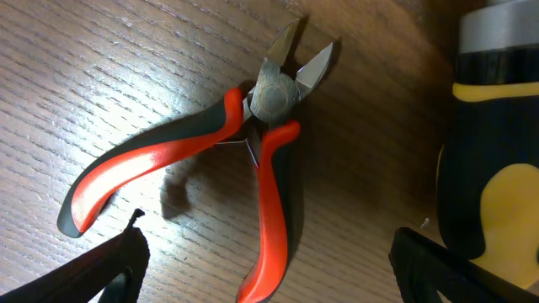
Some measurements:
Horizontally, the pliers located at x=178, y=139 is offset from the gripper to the left.
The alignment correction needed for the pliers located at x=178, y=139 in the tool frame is 1.1 in to the left and 1.5 in up.
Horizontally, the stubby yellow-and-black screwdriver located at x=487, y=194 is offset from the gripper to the right.
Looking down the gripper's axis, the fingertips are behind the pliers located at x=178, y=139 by 0.2 in.
